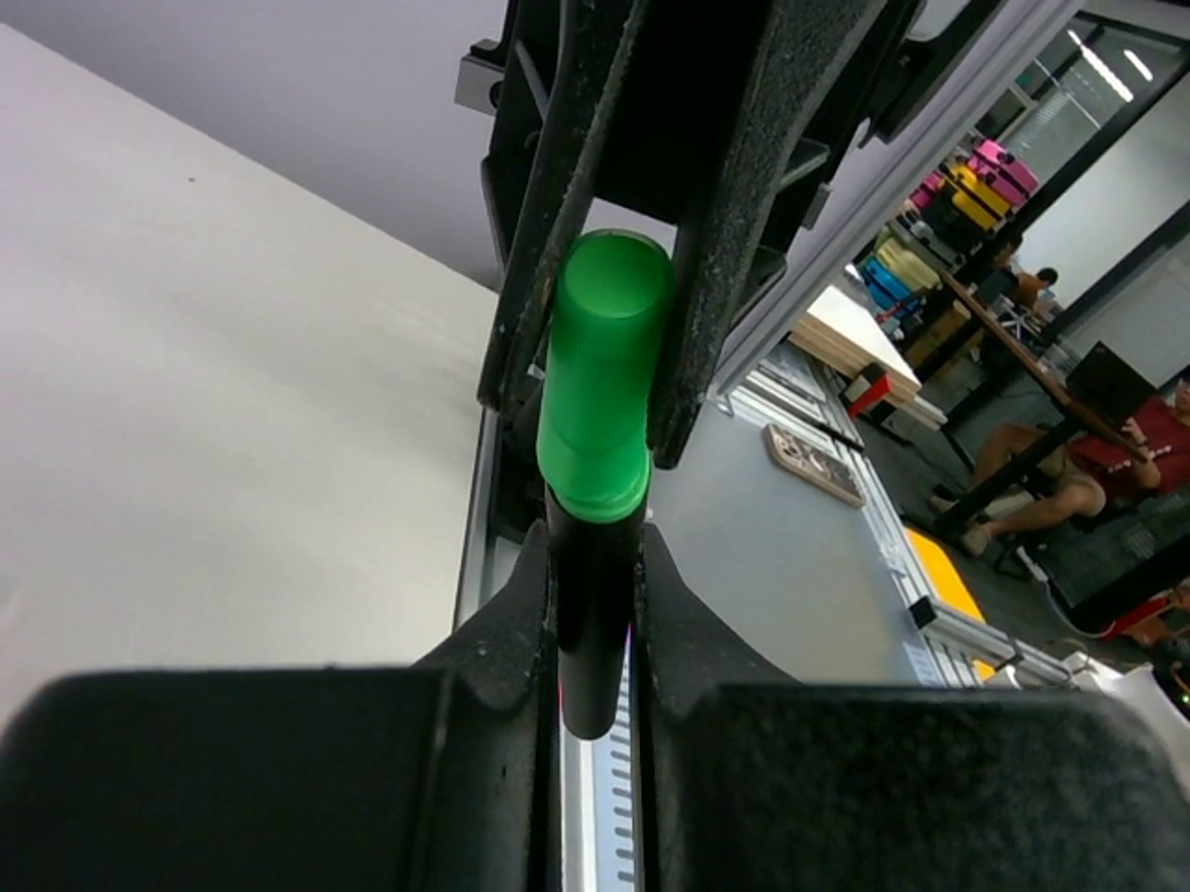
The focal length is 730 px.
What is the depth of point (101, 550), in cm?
33.6
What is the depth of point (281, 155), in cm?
71.4
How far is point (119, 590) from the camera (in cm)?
32.9
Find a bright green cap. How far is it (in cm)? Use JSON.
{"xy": [618, 274], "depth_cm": 9.2}
